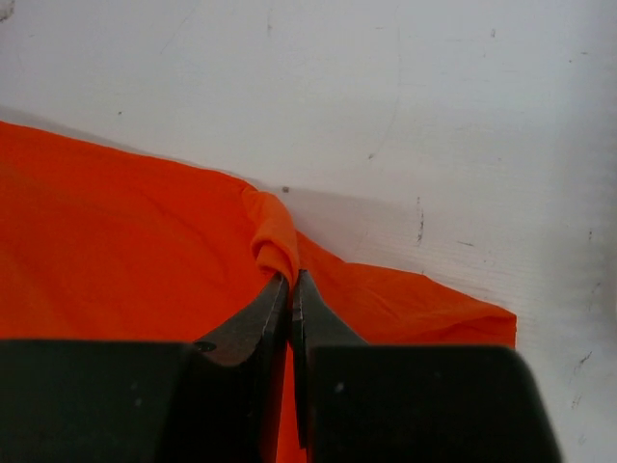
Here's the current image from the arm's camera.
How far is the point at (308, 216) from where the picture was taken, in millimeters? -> 301
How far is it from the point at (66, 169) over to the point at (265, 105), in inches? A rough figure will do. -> 8
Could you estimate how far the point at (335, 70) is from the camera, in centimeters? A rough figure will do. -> 32
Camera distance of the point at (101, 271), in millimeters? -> 337
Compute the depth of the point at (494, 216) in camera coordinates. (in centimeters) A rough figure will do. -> 26
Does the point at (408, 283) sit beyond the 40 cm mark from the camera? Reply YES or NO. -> NO.
